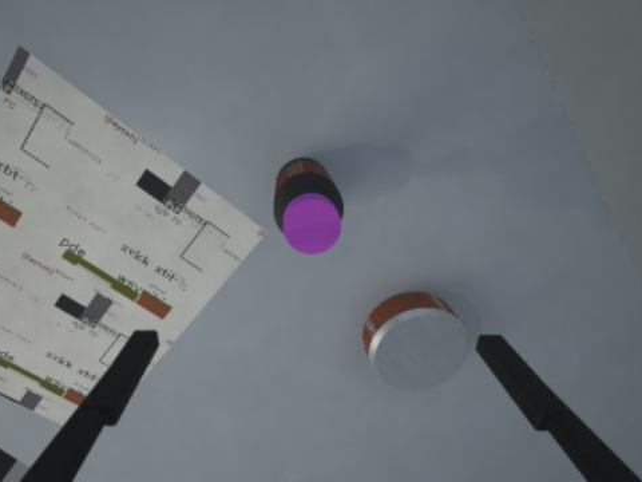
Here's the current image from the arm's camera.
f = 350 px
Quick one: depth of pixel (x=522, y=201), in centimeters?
Pixel (x=522, y=201) has a depth from the camera of 29.9cm.
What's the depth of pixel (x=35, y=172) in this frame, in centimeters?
The camera sees pixel (x=35, y=172) at a depth of 25.0cm.
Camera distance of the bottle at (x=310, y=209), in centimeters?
From where the picture was taken, the bottle at (x=310, y=209) is about 17.9cm away.
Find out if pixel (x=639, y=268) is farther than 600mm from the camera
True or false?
True.
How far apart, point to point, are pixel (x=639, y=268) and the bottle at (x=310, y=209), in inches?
Between pixel (x=639, y=268) and the bottle at (x=310, y=209), the distance is 62.3in.
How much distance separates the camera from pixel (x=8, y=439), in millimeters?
Pixel (x=8, y=439) appears at a camera distance of 341mm.
